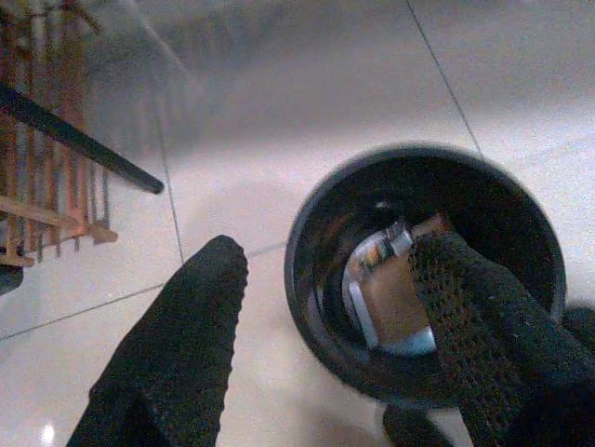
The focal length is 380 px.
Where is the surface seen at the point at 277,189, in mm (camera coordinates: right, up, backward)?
(-42, 58, -656)

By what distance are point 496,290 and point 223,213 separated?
0.62 metres

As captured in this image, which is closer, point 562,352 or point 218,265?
point 562,352

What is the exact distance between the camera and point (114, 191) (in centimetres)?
72.6

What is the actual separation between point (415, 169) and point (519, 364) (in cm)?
35.5

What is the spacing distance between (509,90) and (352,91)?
10.16 inches

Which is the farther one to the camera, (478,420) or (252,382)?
(252,382)

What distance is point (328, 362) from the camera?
344 millimetres

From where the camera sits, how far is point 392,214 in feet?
1.70

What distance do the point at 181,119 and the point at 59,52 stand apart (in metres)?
0.33

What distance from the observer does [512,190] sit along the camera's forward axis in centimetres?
34.0

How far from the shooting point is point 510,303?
0.07 meters

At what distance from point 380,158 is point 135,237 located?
1.652 ft

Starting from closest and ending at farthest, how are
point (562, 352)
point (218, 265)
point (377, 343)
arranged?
1. point (562, 352)
2. point (218, 265)
3. point (377, 343)

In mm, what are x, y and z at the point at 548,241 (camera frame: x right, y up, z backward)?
(211, -16, -324)

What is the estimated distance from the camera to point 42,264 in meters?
0.72

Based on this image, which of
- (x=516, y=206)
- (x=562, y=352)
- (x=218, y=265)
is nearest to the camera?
(x=562, y=352)

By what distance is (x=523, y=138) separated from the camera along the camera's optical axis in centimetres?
61.0

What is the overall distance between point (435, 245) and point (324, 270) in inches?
17.00

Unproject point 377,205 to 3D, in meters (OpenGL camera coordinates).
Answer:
(0.097, 0.023, -0.487)

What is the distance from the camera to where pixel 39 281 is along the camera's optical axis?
2.341 feet

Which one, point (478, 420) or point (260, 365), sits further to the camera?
point (260, 365)

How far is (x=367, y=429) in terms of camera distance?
531 mm
